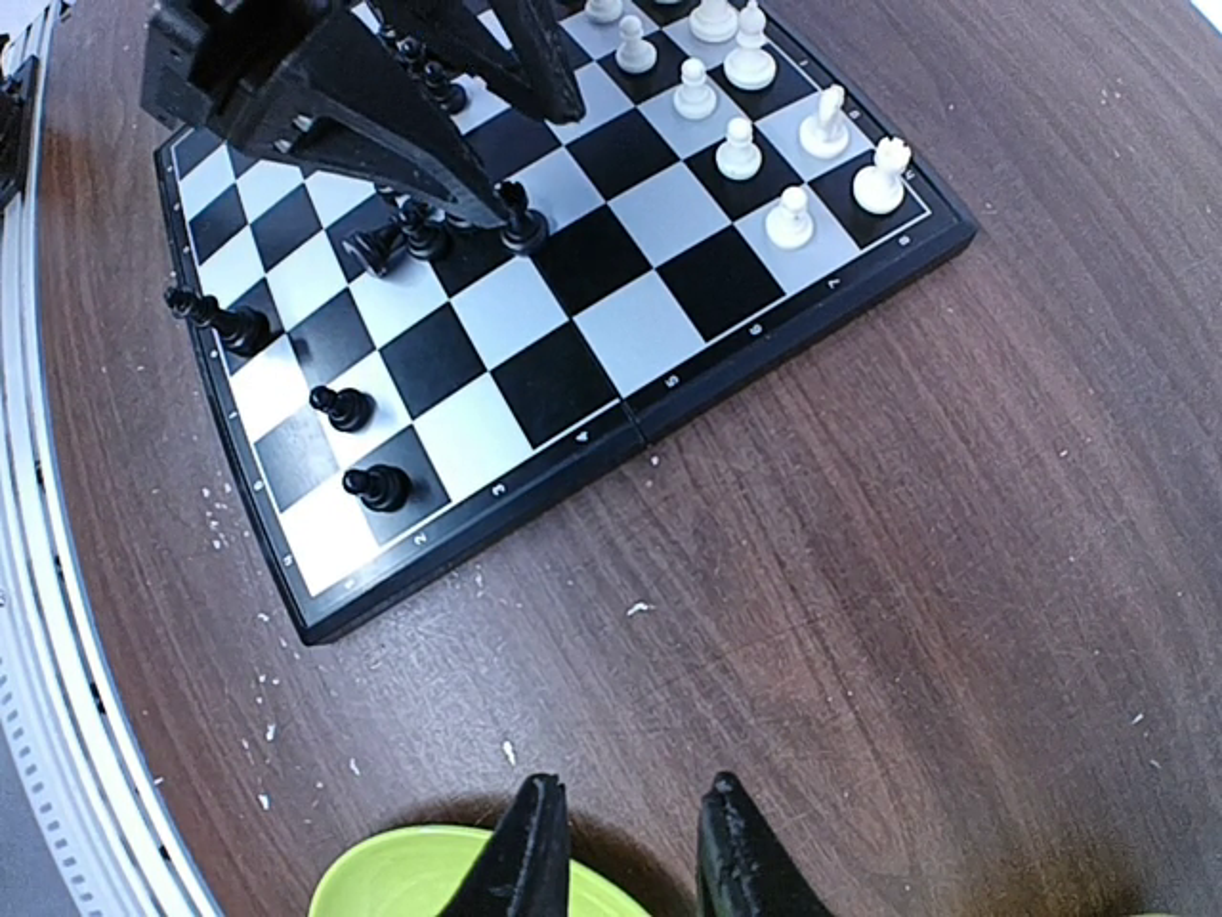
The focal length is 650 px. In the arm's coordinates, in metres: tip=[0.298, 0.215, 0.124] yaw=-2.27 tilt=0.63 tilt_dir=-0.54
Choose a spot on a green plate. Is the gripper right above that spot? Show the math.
Green plate: pixel (405, 874)
Going straight down, the gripper lands at: (670, 690)
Error right in the image ≈ -0.097 m
Error up in the image ≈ -0.075 m
Image right, in the arm's axes = (cos(yaw), sin(yaw)) = (cos(-2.27), sin(-2.27)) = (-0.644, -0.765)
Image up, in the arm's axes = (-sin(yaw), cos(yaw)) = (0.765, -0.644)
Move = error right · image right + error up · image up = -0.097 · (-0.644, -0.765) + (-0.075) · (0.765, -0.644) = (0.005, 0.123) m
Target = tip + move = (0.298, 0.215) + (0.005, 0.123) = (0.303, 0.338) m
Length of the move = √(0.005² + 0.123²) = 0.123 m
Lined up (within 0.02 m)? 0.123 ≥ 0.02, so no
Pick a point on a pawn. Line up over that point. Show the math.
Pawn: pixel (739, 157)
Going straight down, the gripper lands at: (670, 690)
Error right in the image ≈ 0.031 m
Error up in the image ≈ 0.173 m
Image right, in the arm's axes = (cos(yaw), sin(yaw)) = (cos(-2.27), sin(-2.27)) = (-0.644, -0.765)
Image up, in the arm's axes = (-sin(yaw), cos(yaw)) = (0.765, -0.644)
Move = error right · image right + error up · image up = 0.031 · (-0.644, -0.765) + 0.173 · (0.765, -0.644) = (0.112, -0.135) m
Target = tip + move = (0.298, 0.215) + (0.112, -0.135) = (0.410, 0.080) m
Length of the move = √(0.112² + (-0.135)²) = 0.175 m
Lined up to begin with (within 0.02 m)? 0.175 ≥ 0.02, so no
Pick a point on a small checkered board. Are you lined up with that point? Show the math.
Small checkered board: pixel (520, 373)
Going straight down, the gripper lands at: (670, 690)
Error right in the image ≈ -0.046 m
Error up in the image ≈ 0.104 m
Image right, in the arm's axes = (cos(yaw), sin(yaw)) = (cos(-2.27), sin(-2.27)) = (-0.644, -0.765)
Image up, in the arm's axes = (-sin(yaw), cos(yaw)) = (0.765, -0.644)
Move = error right · image right + error up · image up = -0.046 · (-0.644, -0.765) + 0.104 · (0.765, -0.644) = (0.109, -0.032) m
Target = tip + move = (0.298, 0.215) + (0.109, -0.032) = (0.407, 0.183) m
Length of the move = √(0.109² + (-0.032)²) = 0.114 m
Lined up (within 0.02 m)? 0.114 ≥ 0.02, so no
